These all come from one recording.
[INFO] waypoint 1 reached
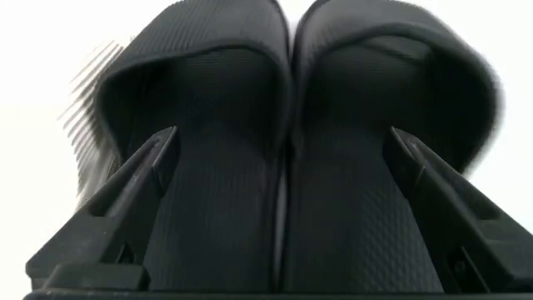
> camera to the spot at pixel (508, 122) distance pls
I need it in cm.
approximately 21.3 cm
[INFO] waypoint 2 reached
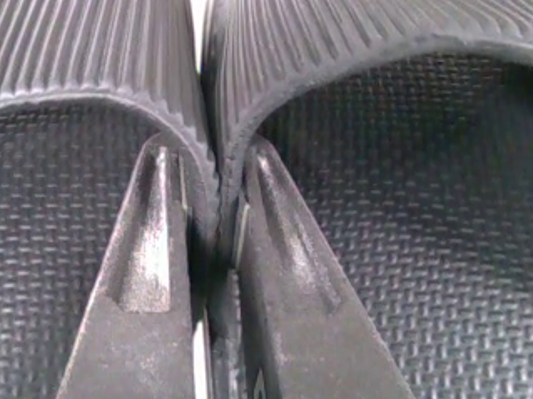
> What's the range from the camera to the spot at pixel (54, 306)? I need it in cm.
approximately 11.1 cm
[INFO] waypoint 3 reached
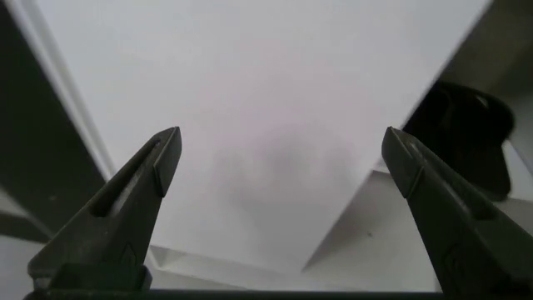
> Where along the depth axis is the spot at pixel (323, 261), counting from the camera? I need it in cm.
approximately 47.7 cm
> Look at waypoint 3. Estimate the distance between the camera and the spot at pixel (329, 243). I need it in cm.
approximately 49.5 cm
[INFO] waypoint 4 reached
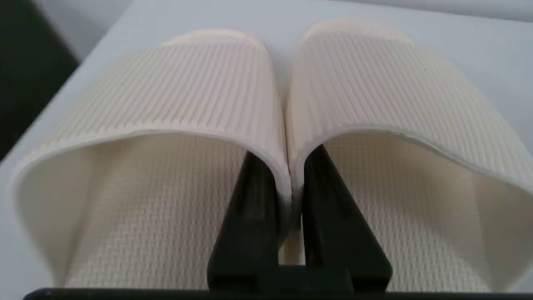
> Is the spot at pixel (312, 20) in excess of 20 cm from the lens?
yes
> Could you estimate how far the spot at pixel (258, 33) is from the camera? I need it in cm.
approximately 28.4 cm
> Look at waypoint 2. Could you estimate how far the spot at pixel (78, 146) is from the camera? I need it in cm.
approximately 12.3 cm
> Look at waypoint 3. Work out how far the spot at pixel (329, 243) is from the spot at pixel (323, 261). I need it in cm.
approximately 3.4 cm
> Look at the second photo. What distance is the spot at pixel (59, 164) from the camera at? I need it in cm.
approximately 12.2 cm
